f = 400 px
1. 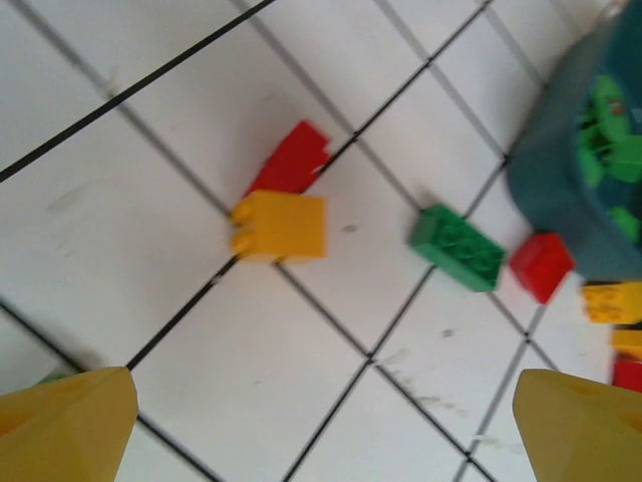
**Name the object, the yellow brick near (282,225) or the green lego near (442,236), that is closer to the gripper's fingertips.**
the yellow brick

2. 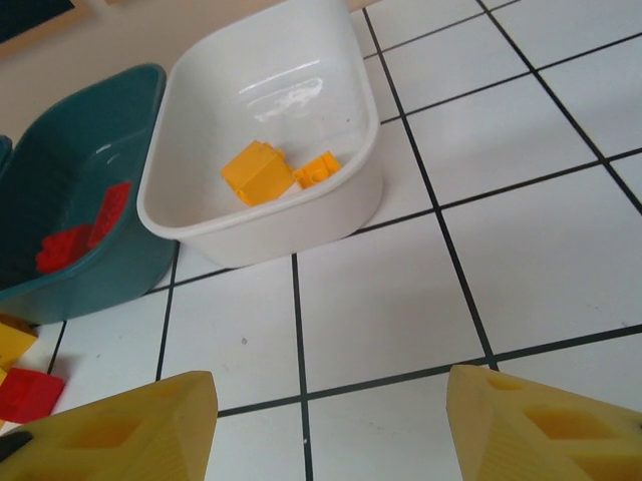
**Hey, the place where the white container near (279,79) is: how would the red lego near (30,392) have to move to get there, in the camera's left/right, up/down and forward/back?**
0.149 meters right / 0.260 meters up / 0.134 meters forward

